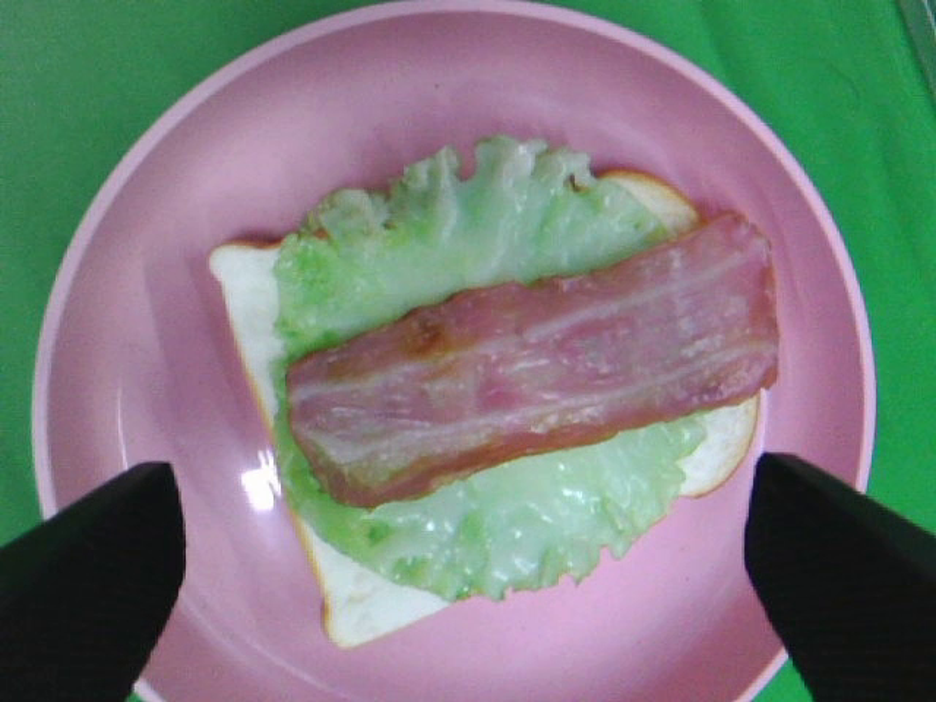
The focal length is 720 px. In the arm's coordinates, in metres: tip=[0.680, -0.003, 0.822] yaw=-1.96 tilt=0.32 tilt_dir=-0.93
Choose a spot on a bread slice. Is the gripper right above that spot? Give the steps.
Bread slice: at (366, 606)
Where the gripper would land: (422, 430)
Gap right in the image ≈ -0.012 m
Gap up in the image ≈ -0.047 m
Image right, in the arm's axes = (cos(yaw), sin(yaw)) = (cos(-1.96), sin(-1.96)) = (-0.379, -0.925)
Image up, in the arm's axes = (-sin(yaw), cos(yaw)) = (0.925, -0.379)
Move = gap right × image right + gap up × image up = -0.012 × (-0.379, -0.925) + (-0.047) × (0.925, -0.379) = (-0.039, 0.029) m
Target = tip + move = (0.680, -0.003) + (-0.039, 0.029) = (0.641, 0.026) m
Length of the move = √((-0.039)² + 0.029²) = 0.049 m
Lined up (within 0.02 m)? 0.049 ≥ 0.02, so no
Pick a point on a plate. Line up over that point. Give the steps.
Plate: at (361, 91)
Where the gripper would land: (422, 430)
Gap right in the image ≈ -0.014 m
Gap up in the image ≈ 0.083 m
Image right, in the arm's axes = (cos(yaw), sin(yaw)) = (cos(-1.96), sin(-1.96)) = (-0.379, -0.925)
Image up, in the arm's axes = (-sin(yaw), cos(yaw)) = (0.925, -0.379)
Move = gap right × image right + gap up × image up = -0.014 × (-0.379, -0.925) + 0.083 × (0.925, -0.379) = (0.082, -0.019) m
Target = tip + move = (0.680, -0.003) + (0.082, -0.019) = (0.762, -0.022) m
Length of the move = √(0.082² + (-0.019)²) = 0.084 m
Lined up to begin with (within 0.02 m)? 0.084 ≥ 0.02, so no
